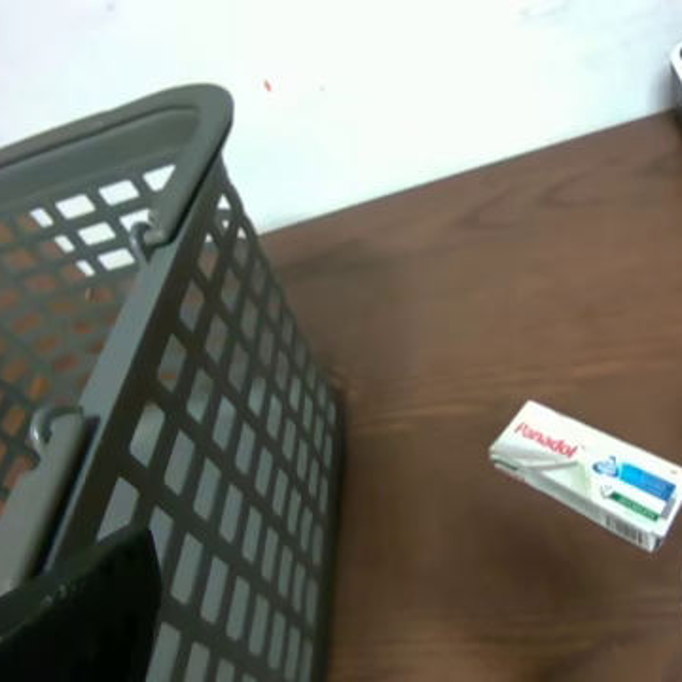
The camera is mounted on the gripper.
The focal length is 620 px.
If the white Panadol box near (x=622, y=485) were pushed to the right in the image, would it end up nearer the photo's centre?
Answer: no
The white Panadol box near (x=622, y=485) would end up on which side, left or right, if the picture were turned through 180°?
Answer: left
